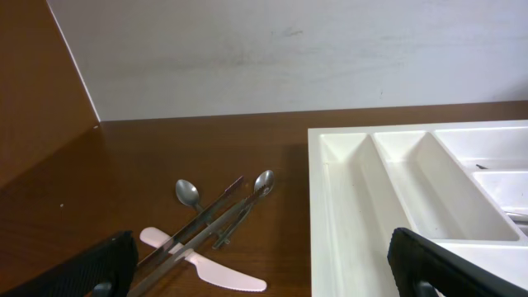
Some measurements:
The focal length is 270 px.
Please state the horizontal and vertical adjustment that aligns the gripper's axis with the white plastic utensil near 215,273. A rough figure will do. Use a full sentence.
It's 0.05 m left and 0.16 m down in the gripper's frame.
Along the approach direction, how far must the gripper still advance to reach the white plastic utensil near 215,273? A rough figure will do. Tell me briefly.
Around 0.12 m to go.
